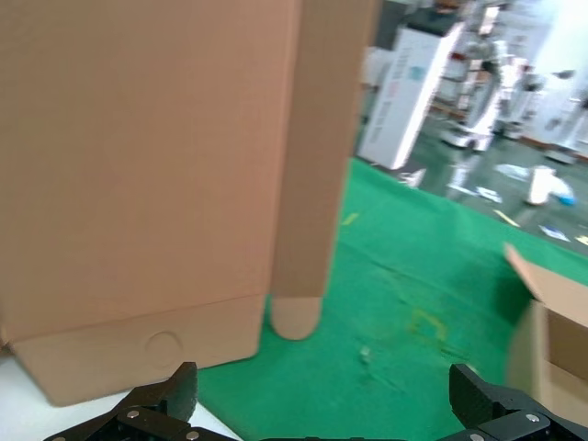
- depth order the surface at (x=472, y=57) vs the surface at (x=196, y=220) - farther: the surface at (x=472, y=57)
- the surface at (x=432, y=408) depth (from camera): 26.9 cm
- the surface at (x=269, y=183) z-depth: 23.4 cm
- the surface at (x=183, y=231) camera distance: 21.5 cm
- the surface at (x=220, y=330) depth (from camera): 26.2 cm
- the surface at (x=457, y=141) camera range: 432.8 cm
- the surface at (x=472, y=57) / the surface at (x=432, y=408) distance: 344.2 cm
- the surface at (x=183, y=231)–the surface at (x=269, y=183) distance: 6.2 cm
